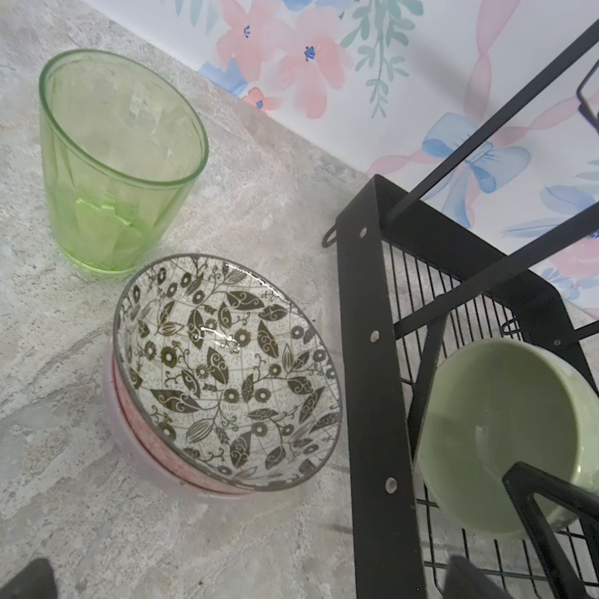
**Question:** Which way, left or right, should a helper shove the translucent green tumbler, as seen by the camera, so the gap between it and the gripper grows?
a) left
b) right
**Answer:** a) left

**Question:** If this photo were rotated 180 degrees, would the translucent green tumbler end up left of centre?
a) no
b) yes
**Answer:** a) no

